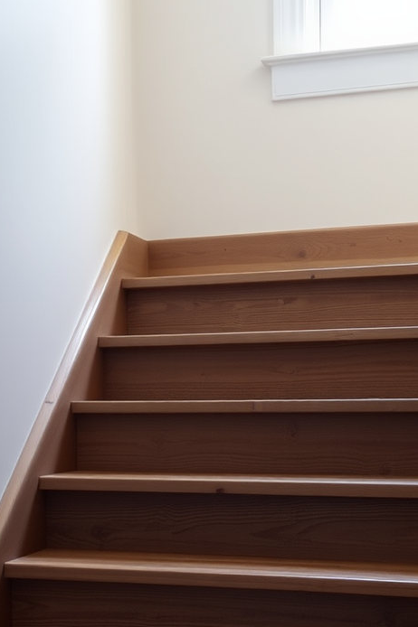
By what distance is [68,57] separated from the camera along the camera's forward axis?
105 inches

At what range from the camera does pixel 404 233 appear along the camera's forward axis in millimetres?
3041

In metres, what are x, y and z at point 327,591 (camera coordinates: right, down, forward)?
(0.21, 0.48, 1.75)

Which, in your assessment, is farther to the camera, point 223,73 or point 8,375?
point 223,73

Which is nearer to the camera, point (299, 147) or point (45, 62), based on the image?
point (45, 62)

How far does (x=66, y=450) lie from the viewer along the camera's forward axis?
7.64ft

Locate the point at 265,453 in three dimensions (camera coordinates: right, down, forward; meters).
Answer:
(0.12, 0.31, 2.22)

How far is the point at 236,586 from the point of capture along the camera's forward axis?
1.80 meters

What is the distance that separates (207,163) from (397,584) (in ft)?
6.43

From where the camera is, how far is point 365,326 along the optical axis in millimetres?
2641

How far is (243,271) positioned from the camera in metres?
3.10

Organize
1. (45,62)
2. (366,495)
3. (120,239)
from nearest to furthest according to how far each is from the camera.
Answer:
(366,495), (45,62), (120,239)

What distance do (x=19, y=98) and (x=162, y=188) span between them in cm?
119

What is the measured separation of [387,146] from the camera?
129 inches

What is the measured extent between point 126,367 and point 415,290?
0.76m

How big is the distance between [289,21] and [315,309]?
1.21 meters

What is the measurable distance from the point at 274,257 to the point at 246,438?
3.27ft

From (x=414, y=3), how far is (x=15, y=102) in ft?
5.90

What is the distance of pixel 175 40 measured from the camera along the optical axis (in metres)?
3.46

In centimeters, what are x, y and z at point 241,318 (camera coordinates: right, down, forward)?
(8, 1, 273)

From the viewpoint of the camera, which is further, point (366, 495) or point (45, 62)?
point (45, 62)

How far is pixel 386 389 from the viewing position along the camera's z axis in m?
2.38

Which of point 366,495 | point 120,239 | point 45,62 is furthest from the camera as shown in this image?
point 120,239
